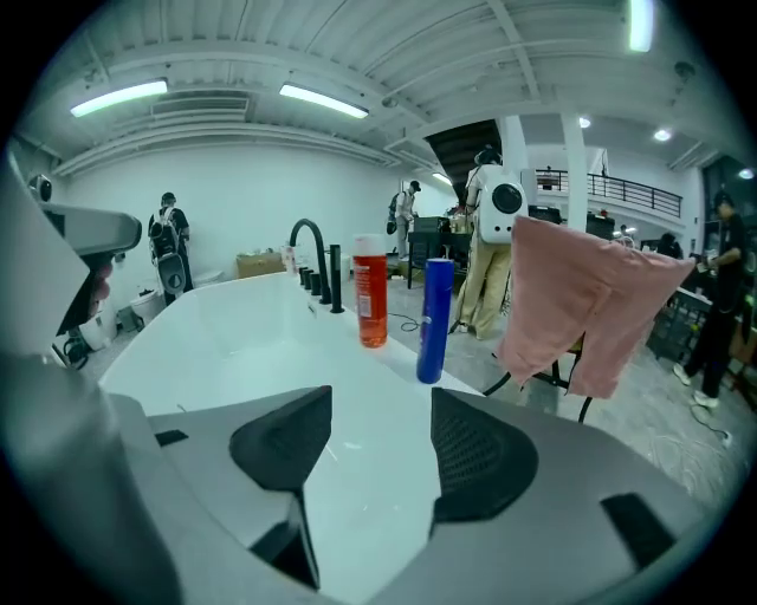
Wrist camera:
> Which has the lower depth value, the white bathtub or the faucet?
the faucet
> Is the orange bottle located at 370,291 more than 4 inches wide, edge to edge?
no
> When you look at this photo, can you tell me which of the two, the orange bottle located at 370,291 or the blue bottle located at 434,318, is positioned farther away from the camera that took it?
the orange bottle
